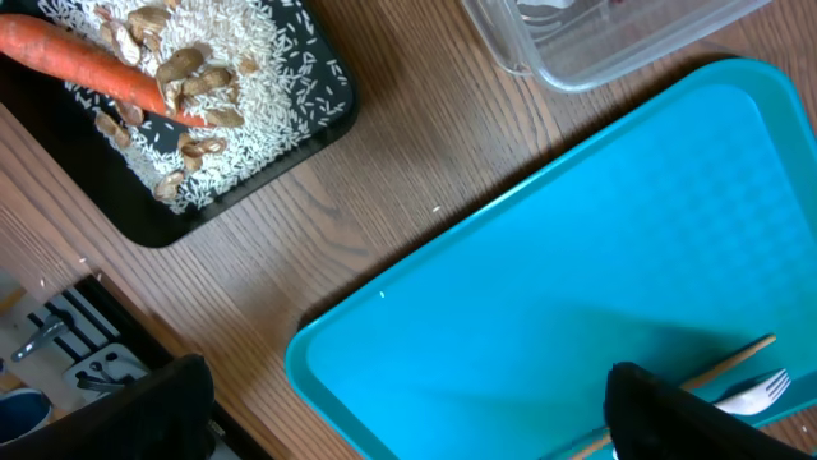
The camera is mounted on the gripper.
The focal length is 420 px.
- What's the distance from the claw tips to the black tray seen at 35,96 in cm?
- 33.0 cm
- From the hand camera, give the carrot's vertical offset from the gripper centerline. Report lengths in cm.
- up: 6.3 cm
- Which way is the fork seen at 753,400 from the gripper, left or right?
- right
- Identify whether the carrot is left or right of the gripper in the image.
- left
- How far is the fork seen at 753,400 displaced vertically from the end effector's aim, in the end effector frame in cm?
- down: 21.1 cm
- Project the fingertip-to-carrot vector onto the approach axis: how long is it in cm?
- 19.7 cm
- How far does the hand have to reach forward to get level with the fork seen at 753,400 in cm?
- 18.1 cm
